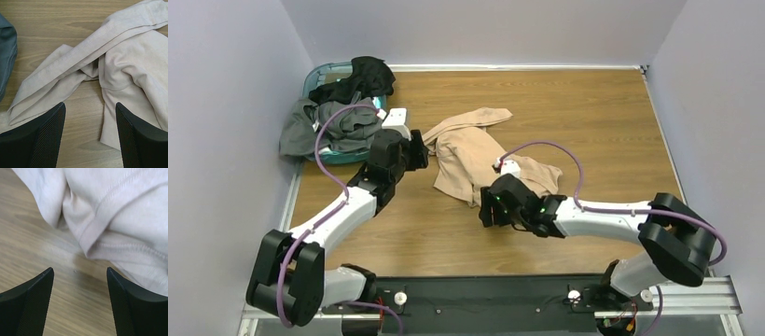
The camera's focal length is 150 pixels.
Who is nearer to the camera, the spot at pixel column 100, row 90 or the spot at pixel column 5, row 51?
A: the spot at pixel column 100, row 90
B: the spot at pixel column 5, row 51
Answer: B: the spot at pixel column 5, row 51
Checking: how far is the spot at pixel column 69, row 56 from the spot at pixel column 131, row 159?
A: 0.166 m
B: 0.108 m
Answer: A: 0.166 m
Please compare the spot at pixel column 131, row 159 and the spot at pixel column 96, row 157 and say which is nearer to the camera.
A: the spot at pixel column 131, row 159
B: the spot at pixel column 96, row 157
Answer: A: the spot at pixel column 131, row 159
